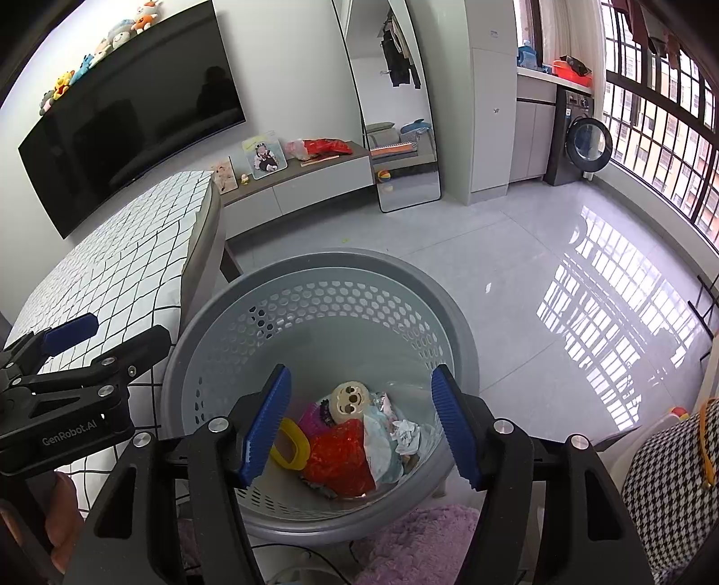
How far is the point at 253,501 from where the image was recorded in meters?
0.16

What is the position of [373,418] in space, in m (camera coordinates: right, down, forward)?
(0.016, 0.144, 0.339)

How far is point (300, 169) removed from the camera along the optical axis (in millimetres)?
1279

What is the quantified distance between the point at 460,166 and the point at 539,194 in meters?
0.71

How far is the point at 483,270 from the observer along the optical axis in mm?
1168

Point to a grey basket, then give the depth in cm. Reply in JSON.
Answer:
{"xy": [216, 315], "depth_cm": 25.7}

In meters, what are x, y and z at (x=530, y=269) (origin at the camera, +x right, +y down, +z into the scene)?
(0.803, -0.176, 1.134)

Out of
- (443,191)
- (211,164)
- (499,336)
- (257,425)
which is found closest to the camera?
(257,425)

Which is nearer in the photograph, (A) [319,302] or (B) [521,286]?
(A) [319,302]

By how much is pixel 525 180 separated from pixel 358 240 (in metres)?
1.46

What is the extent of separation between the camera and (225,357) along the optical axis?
0.27m

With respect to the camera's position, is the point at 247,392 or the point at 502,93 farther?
the point at 502,93

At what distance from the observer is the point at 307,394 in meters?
0.42

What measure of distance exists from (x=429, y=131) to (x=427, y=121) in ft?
0.21

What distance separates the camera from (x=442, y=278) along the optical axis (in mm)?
1167

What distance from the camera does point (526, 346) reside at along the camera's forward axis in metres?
0.90

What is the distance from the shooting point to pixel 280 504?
0.19 meters

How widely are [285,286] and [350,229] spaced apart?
4.137 ft
